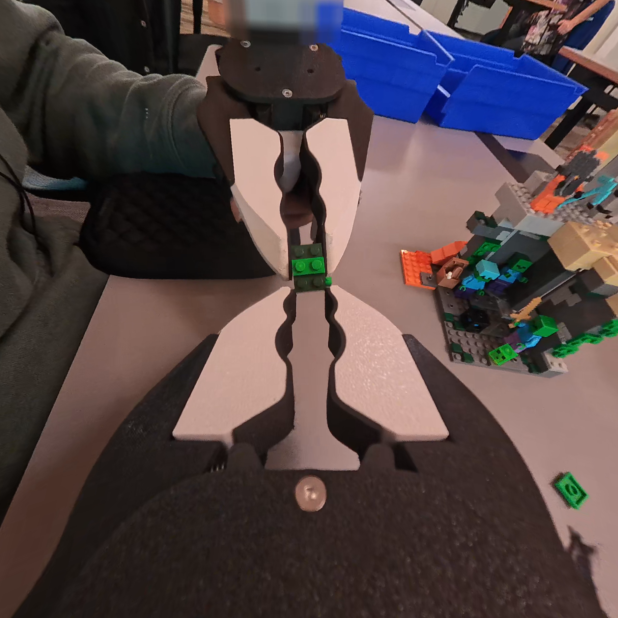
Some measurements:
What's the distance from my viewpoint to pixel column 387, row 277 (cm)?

Around 27.2cm.

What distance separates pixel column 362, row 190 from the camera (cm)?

Around 35.6cm.

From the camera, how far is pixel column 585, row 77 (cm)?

Around 150.0cm.

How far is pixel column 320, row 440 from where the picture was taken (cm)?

Around 17.6cm.

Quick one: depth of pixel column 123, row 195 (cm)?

Around 24.2cm.

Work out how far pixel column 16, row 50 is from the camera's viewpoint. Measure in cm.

Around 21.6cm.

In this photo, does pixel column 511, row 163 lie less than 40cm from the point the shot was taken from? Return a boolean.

False

